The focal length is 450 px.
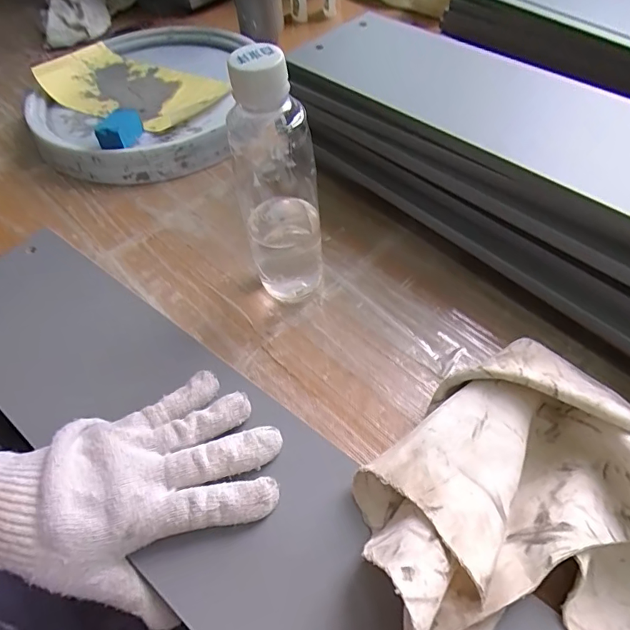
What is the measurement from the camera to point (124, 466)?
262 millimetres

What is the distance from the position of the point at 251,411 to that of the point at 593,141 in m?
0.718

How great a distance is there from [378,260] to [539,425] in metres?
0.184

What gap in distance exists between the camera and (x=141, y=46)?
579 millimetres

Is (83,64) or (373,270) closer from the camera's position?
(373,270)

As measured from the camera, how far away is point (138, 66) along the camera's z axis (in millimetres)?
552

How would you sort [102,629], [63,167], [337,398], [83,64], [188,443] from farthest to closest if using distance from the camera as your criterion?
1. [83,64]
2. [63,167]
3. [102,629]
4. [337,398]
5. [188,443]

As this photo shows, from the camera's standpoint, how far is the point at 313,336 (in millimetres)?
362

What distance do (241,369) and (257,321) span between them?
1.79 inches

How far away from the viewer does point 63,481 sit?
0.249 metres

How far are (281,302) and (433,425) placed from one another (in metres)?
0.169

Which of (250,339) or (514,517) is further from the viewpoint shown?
(250,339)

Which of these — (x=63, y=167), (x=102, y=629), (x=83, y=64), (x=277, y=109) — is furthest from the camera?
(x=83, y=64)

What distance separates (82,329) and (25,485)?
16.2 centimetres

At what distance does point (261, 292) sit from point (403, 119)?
0.181m

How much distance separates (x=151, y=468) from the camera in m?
0.268

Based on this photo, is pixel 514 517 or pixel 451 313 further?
pixel 451 313

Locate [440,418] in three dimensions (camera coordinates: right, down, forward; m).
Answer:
(0.076, 0.063, 0.275)

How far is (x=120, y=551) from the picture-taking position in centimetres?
25.4

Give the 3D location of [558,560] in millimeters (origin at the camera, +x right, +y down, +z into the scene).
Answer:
(123, 124, 230)

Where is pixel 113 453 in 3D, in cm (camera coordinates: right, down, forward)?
(-11.9, 8.2, 26.8)

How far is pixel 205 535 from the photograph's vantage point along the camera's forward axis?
0.884 ft

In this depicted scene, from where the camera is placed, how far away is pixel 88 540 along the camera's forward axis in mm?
245
